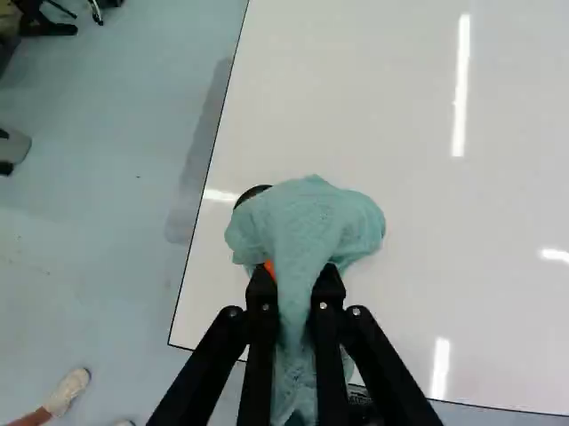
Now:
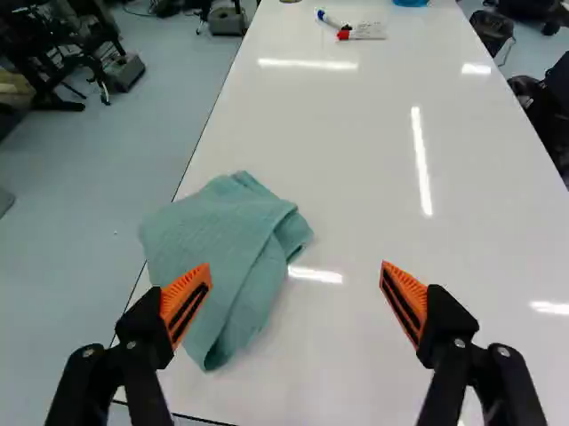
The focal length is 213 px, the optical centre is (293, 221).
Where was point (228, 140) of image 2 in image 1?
[260, 96]
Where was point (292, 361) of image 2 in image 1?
hidden
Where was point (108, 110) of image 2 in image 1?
[103, 31]
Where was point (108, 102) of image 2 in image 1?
[102, 21]
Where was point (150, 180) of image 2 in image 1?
[161, 119]
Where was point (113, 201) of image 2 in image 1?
[126, 142]
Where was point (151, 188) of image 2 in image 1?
[163, 128]
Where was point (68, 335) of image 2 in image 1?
[111, 268]
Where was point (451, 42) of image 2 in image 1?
out of view
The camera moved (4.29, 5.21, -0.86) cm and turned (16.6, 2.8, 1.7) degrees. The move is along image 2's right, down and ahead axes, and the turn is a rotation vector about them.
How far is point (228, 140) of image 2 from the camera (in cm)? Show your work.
Same point in image 1: (260, 96)
Lens distortion: small
Corrected for the turn = (260, 96) rotated by (-16.6, -2.8, -1.7) degrees = (251, 169)
Parallax in y = 169 − 140 = 29 px
Pixels from centre = 169 − 221 = -52 px
Depth = (focal length × move down − pixels from centre × move ahead) ÷ parallax = (213 × 5.21 − (-52) × (-0.86)) ÷ 29 = (1109.73 − 44.72) ÷ 29 = 1065.01 ÷ 29 = 36.7 cm
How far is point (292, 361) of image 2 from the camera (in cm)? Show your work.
Same point in image 1: hidden, so can't triangulate
Depth by eye ≈ 22.2 cm
